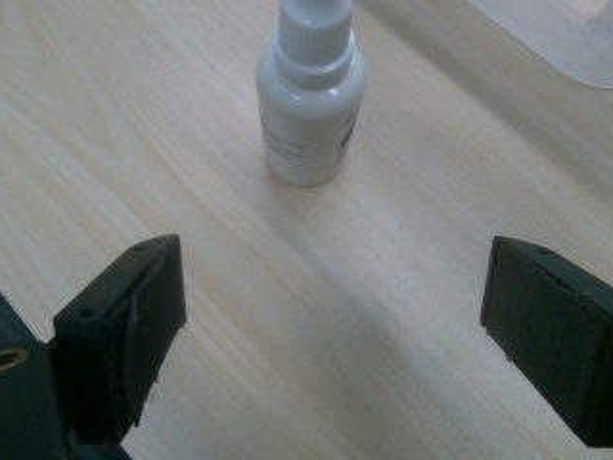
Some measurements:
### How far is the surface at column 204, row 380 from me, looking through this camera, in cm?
13.5 centimeters

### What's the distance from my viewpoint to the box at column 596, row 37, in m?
0.182 meters

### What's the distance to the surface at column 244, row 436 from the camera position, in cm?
13.1 centimeters

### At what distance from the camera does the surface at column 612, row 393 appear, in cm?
6.6 centimeters

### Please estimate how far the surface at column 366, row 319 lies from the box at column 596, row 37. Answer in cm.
15.9 centimeters

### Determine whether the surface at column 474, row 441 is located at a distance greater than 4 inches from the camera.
yes

